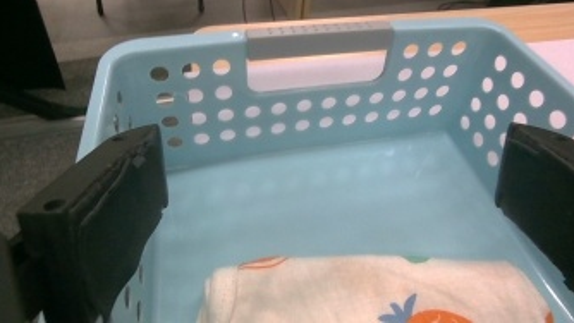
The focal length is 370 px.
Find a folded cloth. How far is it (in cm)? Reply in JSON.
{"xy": [373, 289], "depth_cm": 16.7}
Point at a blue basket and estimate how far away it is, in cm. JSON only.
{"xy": [318, 47], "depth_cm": 19.8}
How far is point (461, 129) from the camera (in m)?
0.24
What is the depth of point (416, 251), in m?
0.20
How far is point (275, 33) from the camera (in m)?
0.19
